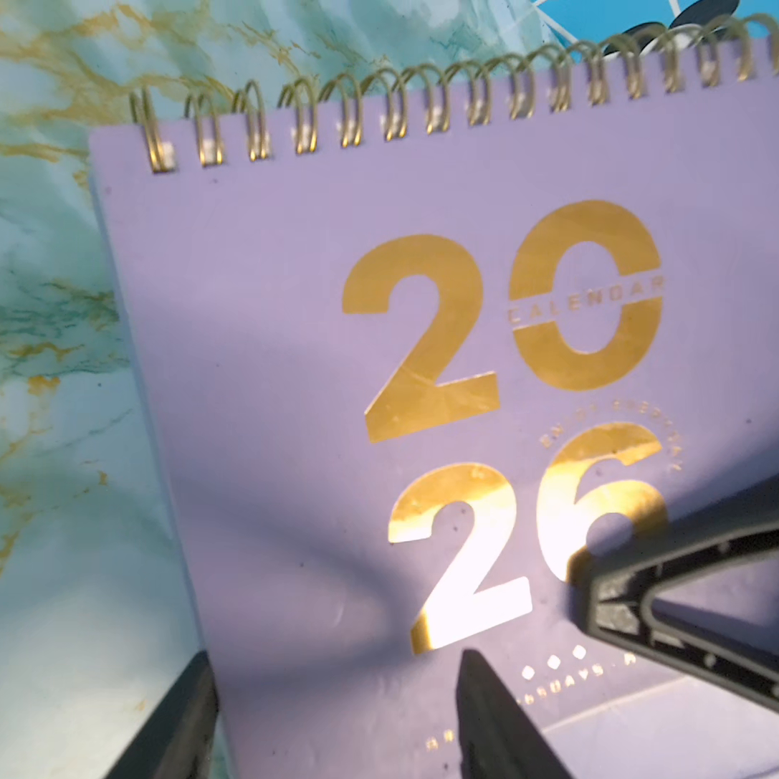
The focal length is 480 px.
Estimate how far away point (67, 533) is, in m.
0.112
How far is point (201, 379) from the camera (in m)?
0.085
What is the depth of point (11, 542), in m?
0.104
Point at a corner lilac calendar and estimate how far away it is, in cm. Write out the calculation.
Pixel: (476, 314)
Opposite edges: (447, 82), (590, 708)
Size in pixels = √((590 - 447)² + (708 - 82)²) = 642 px
Physical size ≈ 13.4 cm
Depth = focal length · physical size / size in pixels = 480 · 13.4 / 642 = 10.0 cm
